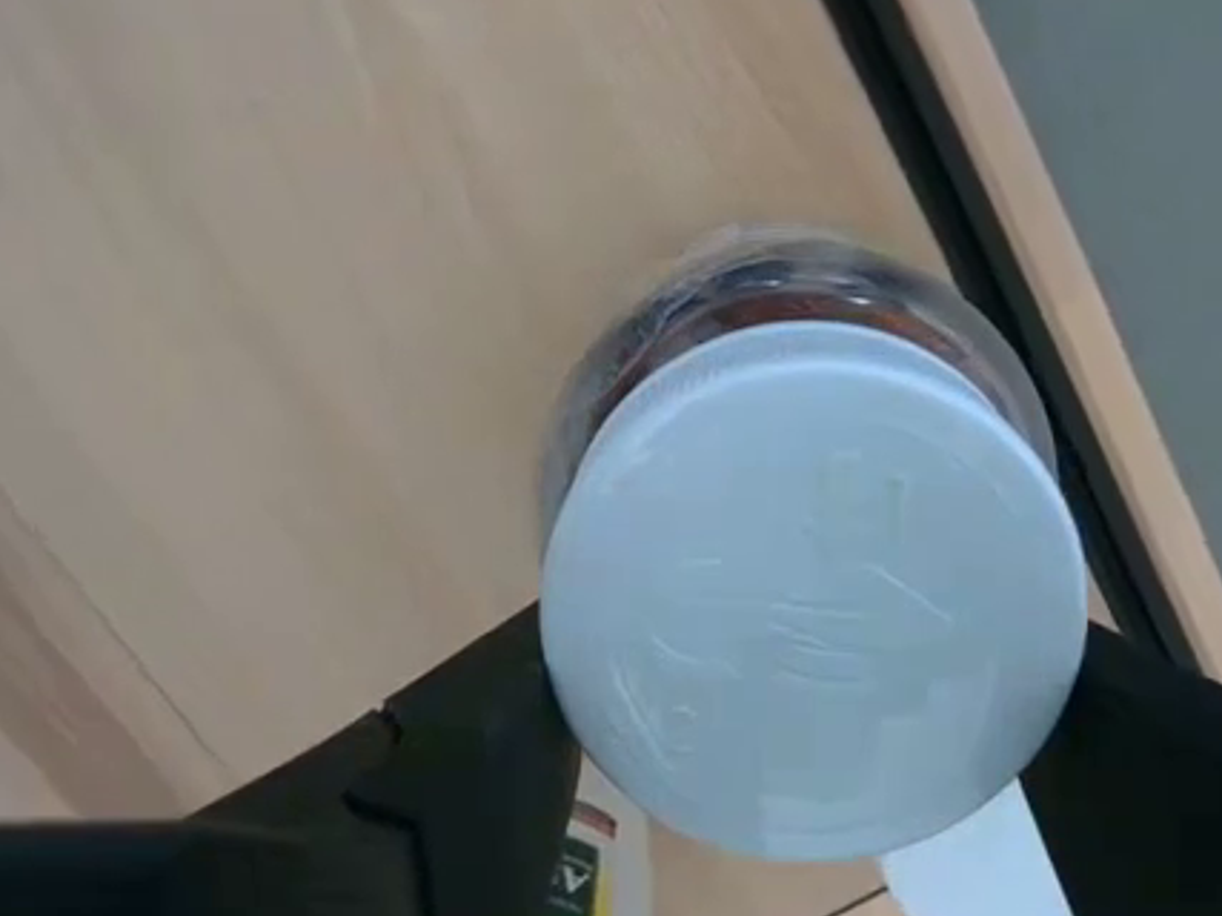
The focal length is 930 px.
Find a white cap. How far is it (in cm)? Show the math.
Location: (814, 559)
Edge pixels: (619, 409), (999, 789)
Size in the image = sqrt((999 - 619)**2 + (789 - 409)**2) = 537 px
Real size ~ 5.1 cm
Depth = focal length * real size / size in the image = 930 * 5.1 / 537 = 8.8 cm
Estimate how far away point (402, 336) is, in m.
0.19
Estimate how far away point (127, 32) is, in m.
0.18
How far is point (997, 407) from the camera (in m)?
0.09
